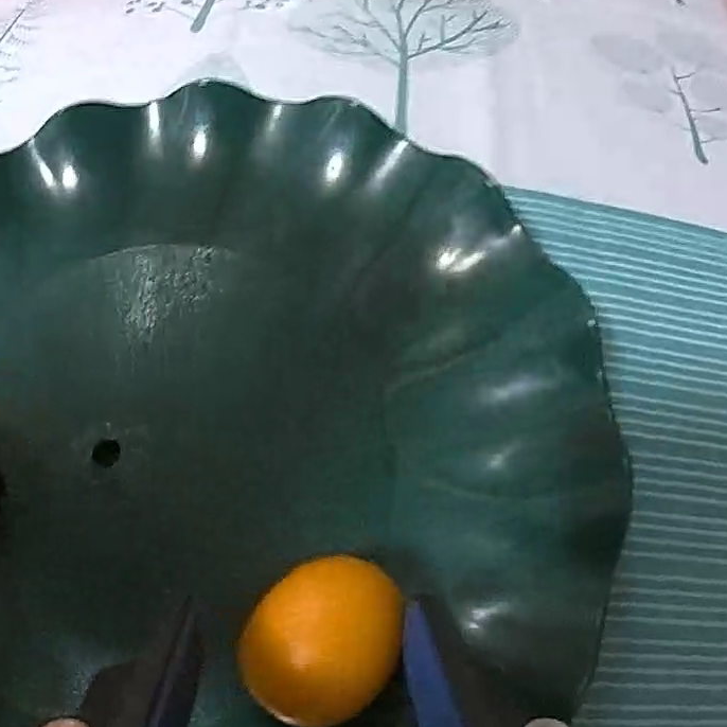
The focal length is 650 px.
With the gripper opened to 3.2 in, will the small orange fruit at (320, 643) fit between the fingers?
Answer: Yes.
So how far away from us is the small orange fruit at (320, 643) in this picture (inches)? Leave out the unit.
Answer: 4.5
